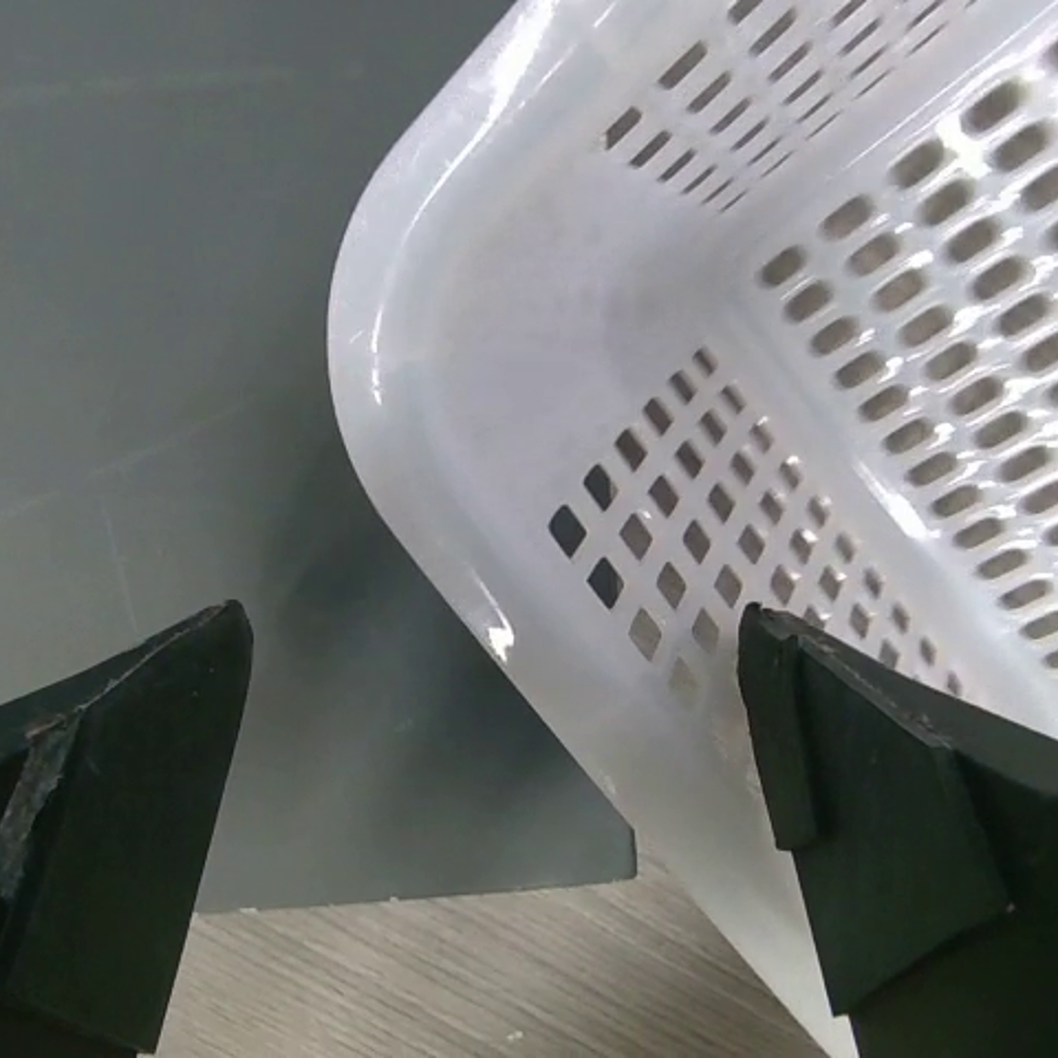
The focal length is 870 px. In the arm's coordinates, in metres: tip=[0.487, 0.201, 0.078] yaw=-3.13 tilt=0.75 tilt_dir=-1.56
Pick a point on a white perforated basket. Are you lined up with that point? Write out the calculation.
White perforated basket: pixel (799, 307)
Going straight down, the gripper lands at: (495, 615)
Offset right in the picture ≈ 0.058 m
Offset up in the picture ≈ 0.059 m
Picture right, in the arm's axes = (cos(yaw), sin(yaw)) = (cos(-3.13), sin(-3.13)) = (-1.000, -0.012)
Picture up, in the arm's axes = (-sin(yaw), cos(yaw)) = (0.012, -1.000)
Move = offset right × picture right + offset up × picture up = 0.058 × (-1.000, -0.012) + 0.059 × (0.012, -1.000) = (-0.057, -0.060) m
Target = tip + move = (0.487, 0.201) + (-0.057, -0.060) = (0.430, 0.141) m
Length of the move = √((-0.057)² + (-0.060)²) = 0.083 m
Lined up (within 0.02 m)? 0.083 ≥ 0.02, so no
